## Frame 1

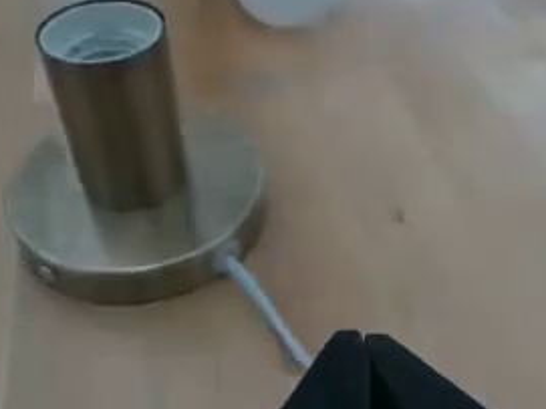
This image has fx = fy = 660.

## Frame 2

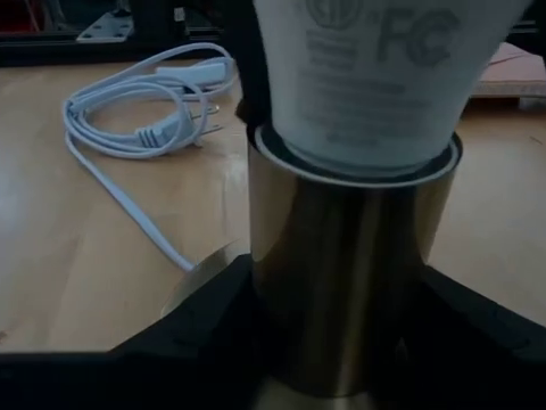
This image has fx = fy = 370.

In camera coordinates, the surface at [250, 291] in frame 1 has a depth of 23.6 cm.
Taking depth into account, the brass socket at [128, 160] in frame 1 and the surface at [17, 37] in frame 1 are 18.8 cm apart.
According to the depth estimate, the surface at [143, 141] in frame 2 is 24.0 cm from the camera.
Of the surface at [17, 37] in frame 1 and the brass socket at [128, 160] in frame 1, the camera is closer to the brass socket at [128, 160] in frame 1.
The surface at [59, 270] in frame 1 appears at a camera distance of 22.8 cm.
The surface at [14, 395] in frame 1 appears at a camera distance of 21.1 cm.
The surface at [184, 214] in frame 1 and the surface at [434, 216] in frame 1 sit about 10.1 cm from each other.
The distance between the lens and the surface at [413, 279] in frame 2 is 7.3 cm.
